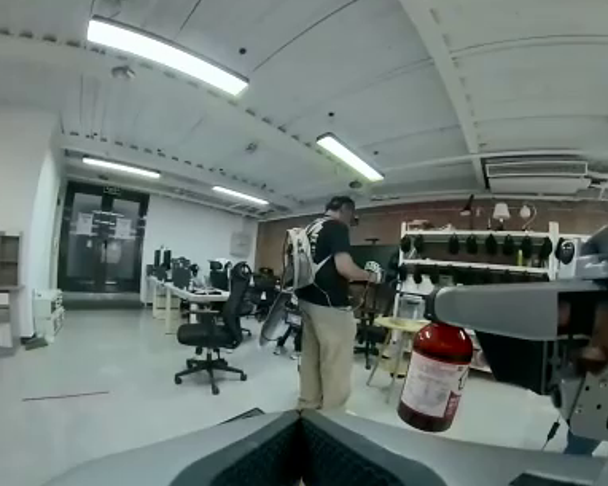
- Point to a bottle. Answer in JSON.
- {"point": [435, 375]}
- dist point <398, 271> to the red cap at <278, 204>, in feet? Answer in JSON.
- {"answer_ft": null}
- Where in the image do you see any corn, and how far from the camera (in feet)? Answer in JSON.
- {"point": null, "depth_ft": null}
